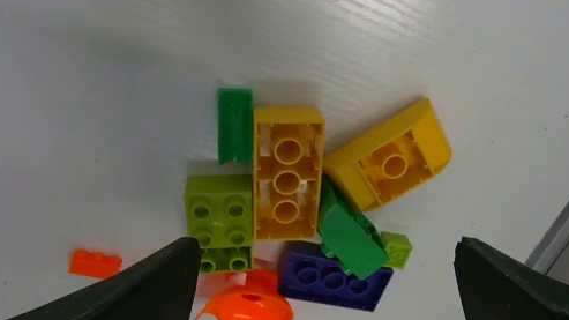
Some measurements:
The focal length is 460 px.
Question: Which would the camera see as farther away: the green brick located at (x=398, y=246) or the small green lego located at (x=234, y=99)?
Answer: the green brick

Question: how long the small green lego located at (x=234, y=99) is in centimeters?
Answer: About 3.2 cm, I think.

Question: Hey, how wide's the small green lego located at (x=234, y=99) in centimeters?
Answer: 1.5 cm, roughly.

Question: How far off is the small green lego located at (x=234, y=99) from the green brick located at (x=398, y=246) in centimeters?
Answer: The distance is about 11.9 cm.

